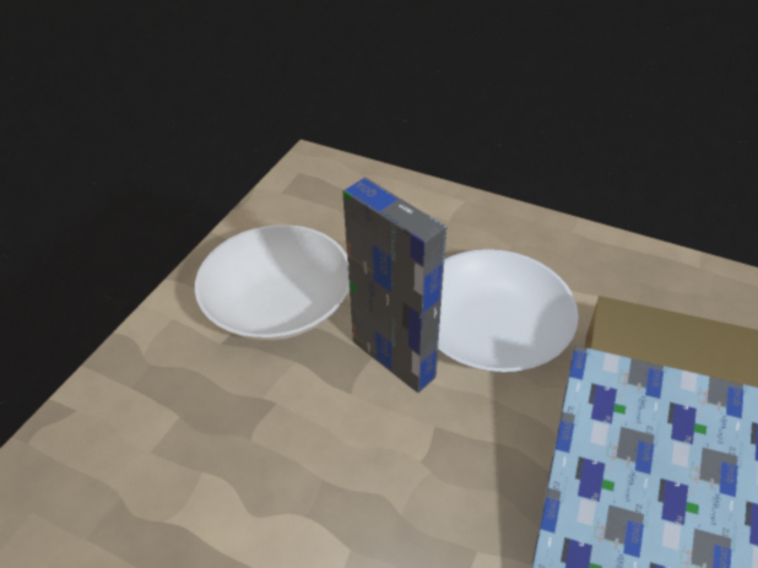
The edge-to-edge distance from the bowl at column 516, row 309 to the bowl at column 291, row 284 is 57 mm.
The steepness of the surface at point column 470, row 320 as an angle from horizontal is 0°.
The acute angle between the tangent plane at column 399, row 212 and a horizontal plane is 0°.
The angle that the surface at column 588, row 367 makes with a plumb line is 72°.
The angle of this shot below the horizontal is 46°.
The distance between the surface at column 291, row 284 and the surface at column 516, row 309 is 208 mm.
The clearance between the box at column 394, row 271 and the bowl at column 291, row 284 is 16 mm.
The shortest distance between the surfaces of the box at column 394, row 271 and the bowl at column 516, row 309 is 8 mm.
